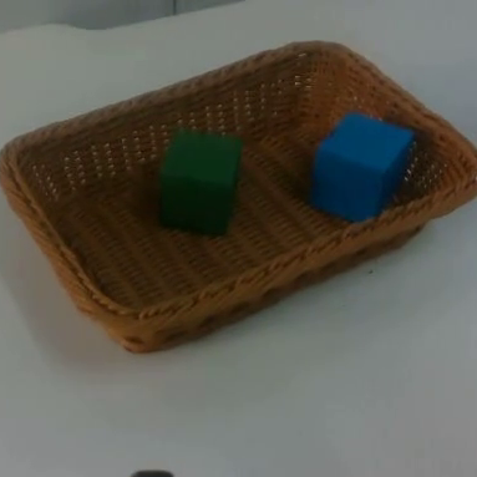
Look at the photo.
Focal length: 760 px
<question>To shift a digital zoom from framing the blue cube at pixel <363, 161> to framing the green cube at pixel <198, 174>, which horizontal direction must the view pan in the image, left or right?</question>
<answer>Left</answer>
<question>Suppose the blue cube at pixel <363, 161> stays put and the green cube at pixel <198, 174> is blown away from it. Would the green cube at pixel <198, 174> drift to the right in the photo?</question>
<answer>No</answer>
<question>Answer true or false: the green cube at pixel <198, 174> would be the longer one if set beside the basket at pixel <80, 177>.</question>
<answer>False</answer>
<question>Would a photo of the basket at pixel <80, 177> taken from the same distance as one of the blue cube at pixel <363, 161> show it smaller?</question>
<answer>No</answer>
